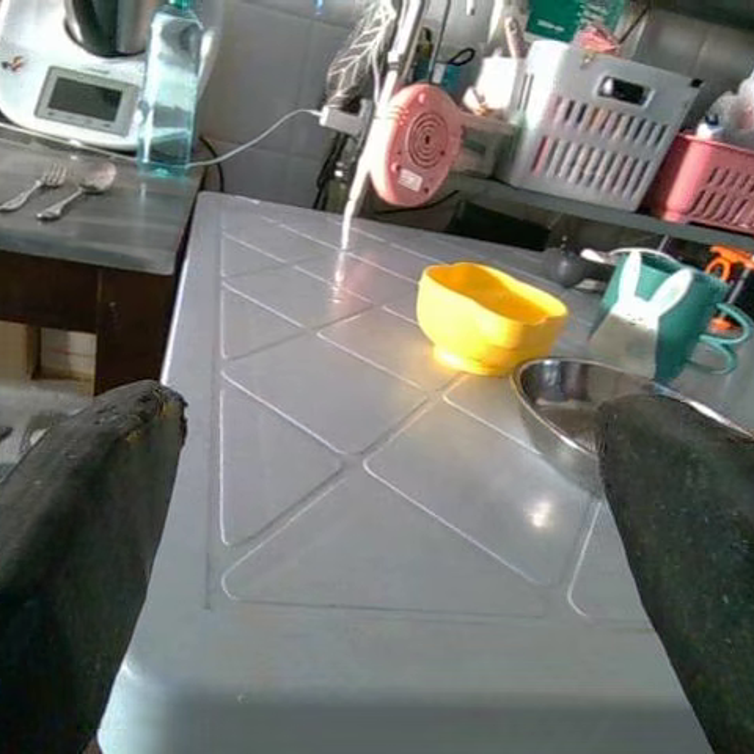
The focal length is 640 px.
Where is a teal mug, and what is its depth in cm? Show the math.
Location: (674, 307)
Edges: (655, 378), (693, 269)
Size in pixels = sqrt((693 - 655)^2 + (378 - 269)^2) = 115 px
Real size: about 8.6 cm
Depth = focal length * real size / size in pixels = 640 * 8.6 / 115 = 47.9 cm
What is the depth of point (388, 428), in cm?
35.5
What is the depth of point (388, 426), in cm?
35.7
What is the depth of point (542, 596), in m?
0.254
